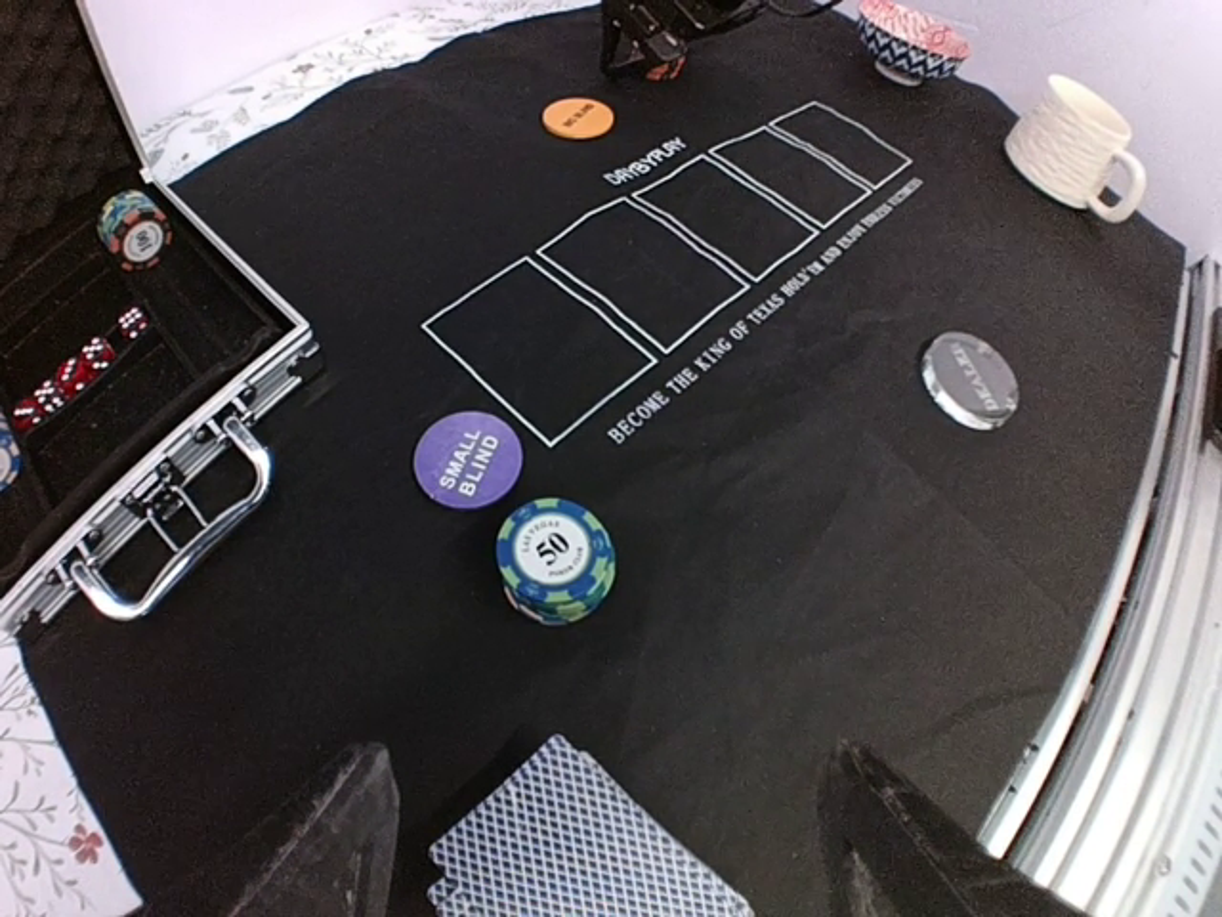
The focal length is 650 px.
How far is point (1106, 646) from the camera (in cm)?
26.0
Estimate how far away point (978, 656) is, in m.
0.248
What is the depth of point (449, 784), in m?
0.211
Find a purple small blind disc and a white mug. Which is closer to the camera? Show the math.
Purple small blind disc: at (468, 461), depth ≈ 27.4 cm
White mug: at (1070, 144), depth ≈ 40.2 cm
Depths: 27.4 < 40.2
Closer: purple small blind disc
